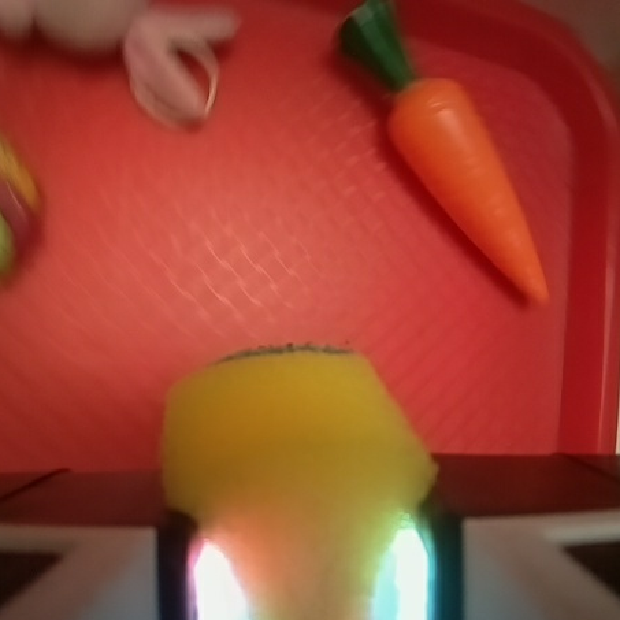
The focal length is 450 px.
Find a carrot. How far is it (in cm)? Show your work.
Position in the image: (466, 164)
Edge pixels: (415, 174), (486, 130)
Apparent size = sqrt((486 - 415)^2 + (174 - 130)^2) = 84 px
Actual size ≈ 3.5 cm
Distance from the camera = focal length * actual size / apparent size = 450 * 3.5 / 84 = 18.8 cm
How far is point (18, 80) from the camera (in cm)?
16.3
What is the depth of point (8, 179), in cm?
15.6
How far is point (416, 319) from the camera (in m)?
0.21
